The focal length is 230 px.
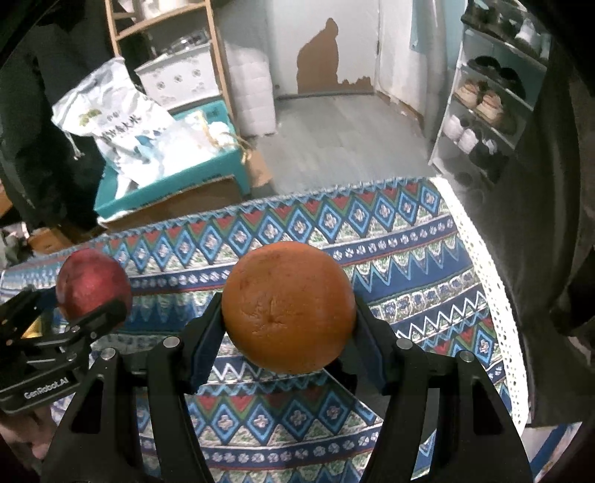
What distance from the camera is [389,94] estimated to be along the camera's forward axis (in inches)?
48.89

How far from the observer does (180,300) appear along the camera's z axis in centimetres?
24.1

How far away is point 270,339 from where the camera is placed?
0.282 ft

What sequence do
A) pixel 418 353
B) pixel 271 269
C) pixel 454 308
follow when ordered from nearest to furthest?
1. pixel 418 353
2. pixel 271 269
3. pixel 454 308

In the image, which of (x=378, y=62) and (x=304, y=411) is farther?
(x=378, y=62)

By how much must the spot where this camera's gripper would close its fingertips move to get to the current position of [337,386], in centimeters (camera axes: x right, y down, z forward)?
(4.6, 10.4, 5.4)

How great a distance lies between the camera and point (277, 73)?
3.820 ft

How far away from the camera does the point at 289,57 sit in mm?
1076

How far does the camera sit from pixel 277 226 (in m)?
0.268

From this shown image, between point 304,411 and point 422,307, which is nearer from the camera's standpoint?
point 304,411

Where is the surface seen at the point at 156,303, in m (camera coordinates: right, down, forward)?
(-0.159, 0.077, 0.238)

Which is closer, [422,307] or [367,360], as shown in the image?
[367,360]

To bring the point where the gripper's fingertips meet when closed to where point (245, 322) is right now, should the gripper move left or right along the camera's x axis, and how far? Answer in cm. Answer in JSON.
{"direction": "left", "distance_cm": 1.9}

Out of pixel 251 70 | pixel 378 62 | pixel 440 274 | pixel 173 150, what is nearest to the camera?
pixel 440 274

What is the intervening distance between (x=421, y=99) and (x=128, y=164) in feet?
4.963

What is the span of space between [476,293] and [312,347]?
0.232 m

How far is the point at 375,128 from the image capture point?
1.063 metres

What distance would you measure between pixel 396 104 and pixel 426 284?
1.493 m

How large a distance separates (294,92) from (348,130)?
55.6cm

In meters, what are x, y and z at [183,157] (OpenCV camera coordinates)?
(-0.216, -0.172, 0.417)

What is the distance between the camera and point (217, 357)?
0.209 meters

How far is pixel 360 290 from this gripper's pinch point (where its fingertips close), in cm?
13.2

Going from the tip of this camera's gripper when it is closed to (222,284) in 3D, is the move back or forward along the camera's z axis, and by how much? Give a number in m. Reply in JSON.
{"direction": "forward", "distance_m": 0.119}

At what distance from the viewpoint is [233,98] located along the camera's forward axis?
846 mm

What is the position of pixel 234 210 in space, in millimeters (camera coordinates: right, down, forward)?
(-66, -37, 278)

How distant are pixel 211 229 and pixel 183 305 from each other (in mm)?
97

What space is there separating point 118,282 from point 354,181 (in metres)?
0.844
